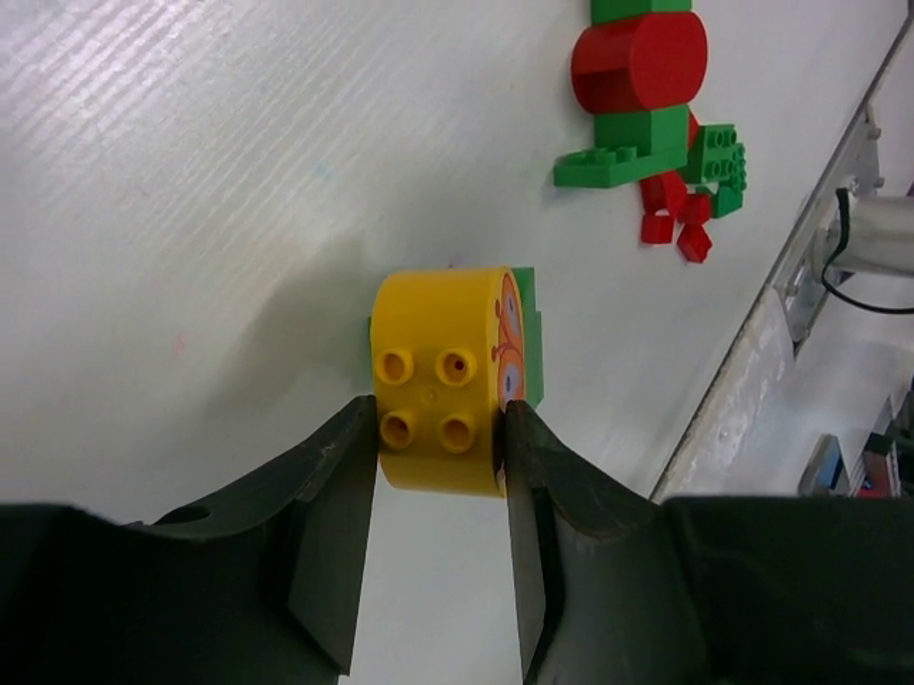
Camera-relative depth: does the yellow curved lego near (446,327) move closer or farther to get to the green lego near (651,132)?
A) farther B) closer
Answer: A) farther
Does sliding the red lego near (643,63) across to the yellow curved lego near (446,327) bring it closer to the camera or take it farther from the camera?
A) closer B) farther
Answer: A) closer
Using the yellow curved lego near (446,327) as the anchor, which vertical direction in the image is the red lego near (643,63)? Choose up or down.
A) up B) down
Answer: A) up
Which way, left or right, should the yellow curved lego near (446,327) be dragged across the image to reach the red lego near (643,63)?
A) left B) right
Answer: B) right
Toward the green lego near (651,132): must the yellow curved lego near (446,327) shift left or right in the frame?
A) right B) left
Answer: A) right
